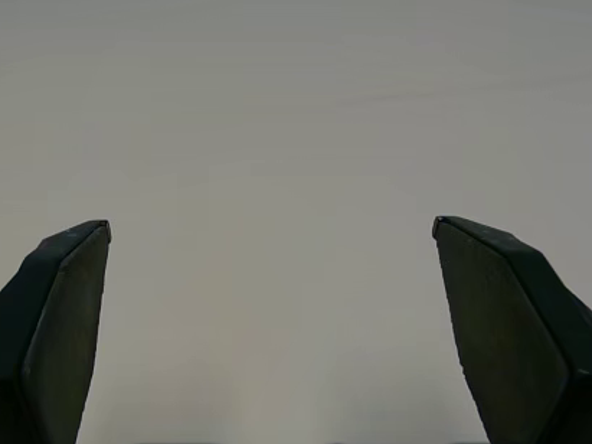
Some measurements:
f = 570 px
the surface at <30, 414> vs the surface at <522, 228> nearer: The surface at <30, 414>.
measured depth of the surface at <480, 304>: 107 mm.
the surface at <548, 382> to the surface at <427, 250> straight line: 170 mm.
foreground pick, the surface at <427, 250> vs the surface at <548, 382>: The surface at <548, 382>.
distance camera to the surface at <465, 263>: 114 mm.
